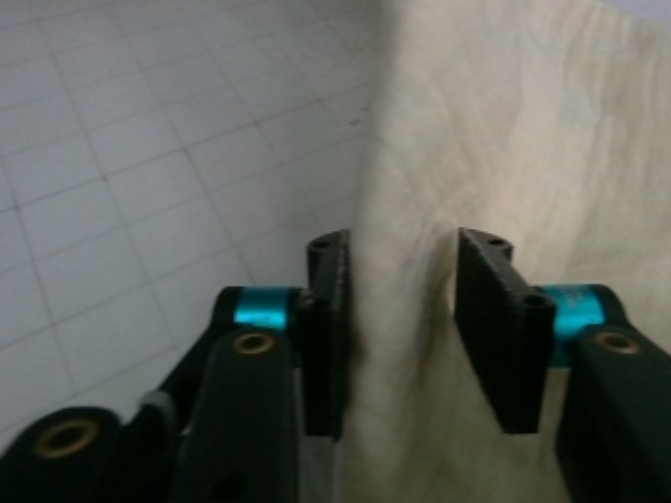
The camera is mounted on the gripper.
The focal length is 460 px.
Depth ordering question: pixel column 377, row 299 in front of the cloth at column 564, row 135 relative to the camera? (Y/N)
Y
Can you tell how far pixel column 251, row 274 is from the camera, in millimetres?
126mm
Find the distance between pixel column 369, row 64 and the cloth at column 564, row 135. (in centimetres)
7.4cm
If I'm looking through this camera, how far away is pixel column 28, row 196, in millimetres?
134mm
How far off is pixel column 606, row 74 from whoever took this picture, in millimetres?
166mm
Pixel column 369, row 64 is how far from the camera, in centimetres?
17.0cm
